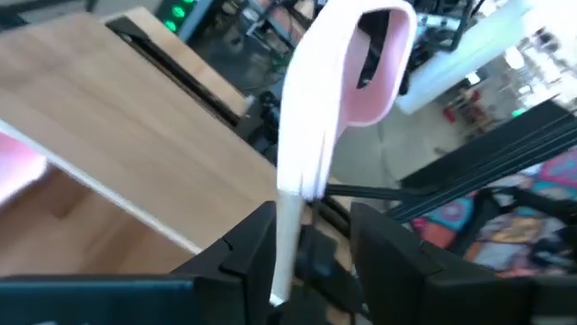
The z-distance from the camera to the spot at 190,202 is 34.5 centimetres.
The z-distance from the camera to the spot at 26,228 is 34.3 centimetres.
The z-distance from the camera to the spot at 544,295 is 3.5 centimetres.
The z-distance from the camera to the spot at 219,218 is 36.1 centimetres.
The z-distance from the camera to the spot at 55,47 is 32.5 centimetres.
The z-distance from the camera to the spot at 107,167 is 29.6 centimetres.
